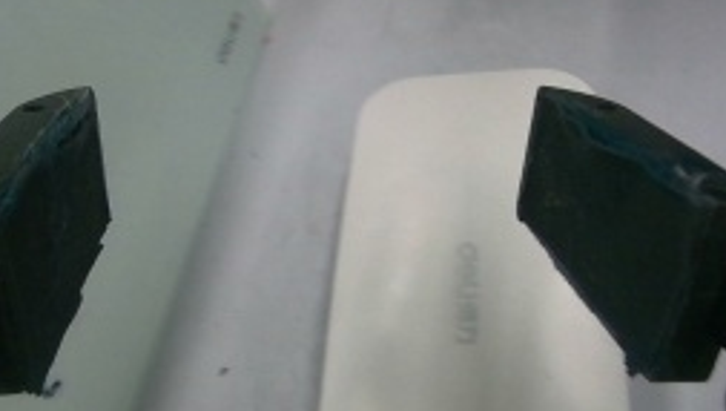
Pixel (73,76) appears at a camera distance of 161mm.
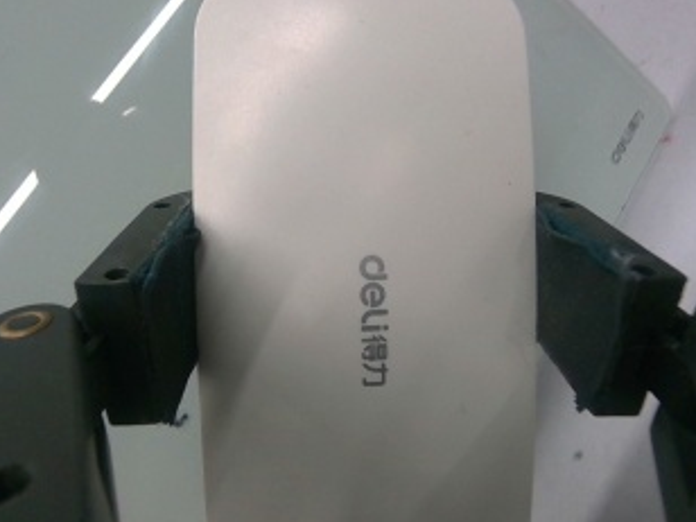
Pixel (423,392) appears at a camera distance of 91mm.
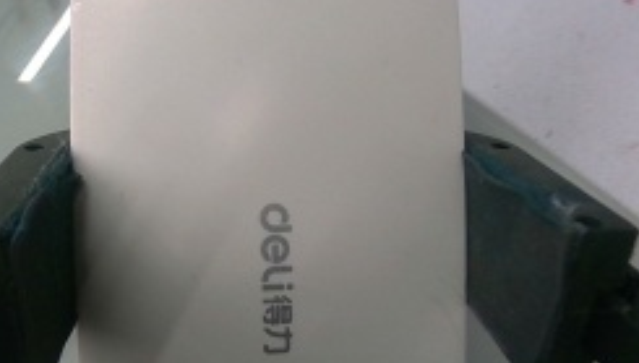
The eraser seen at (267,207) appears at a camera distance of 89mm.
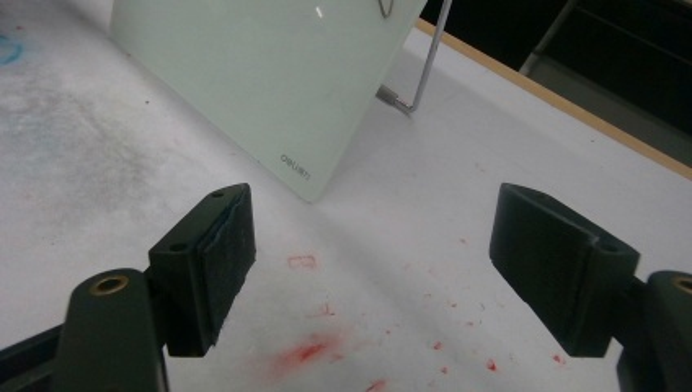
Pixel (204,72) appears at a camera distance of 226mm.
